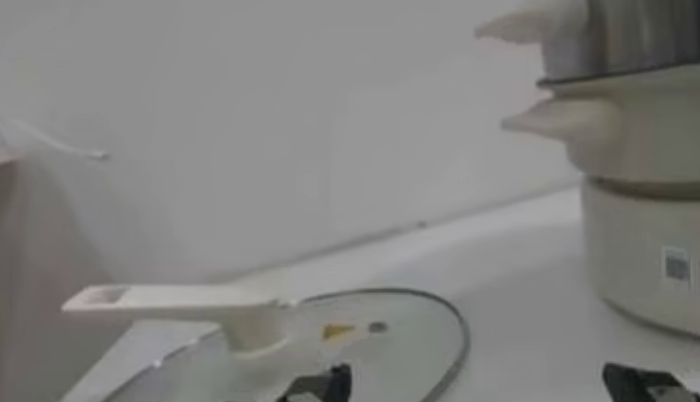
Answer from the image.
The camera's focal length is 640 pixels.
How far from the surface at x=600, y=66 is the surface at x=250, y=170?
20.1 in
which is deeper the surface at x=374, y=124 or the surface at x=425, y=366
the surface at x=374, y=124
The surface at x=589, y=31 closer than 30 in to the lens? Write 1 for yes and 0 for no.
1
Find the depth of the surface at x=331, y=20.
28.7 in
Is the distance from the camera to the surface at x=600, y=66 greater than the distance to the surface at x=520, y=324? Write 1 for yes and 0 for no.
0
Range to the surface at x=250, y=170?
30.4 in
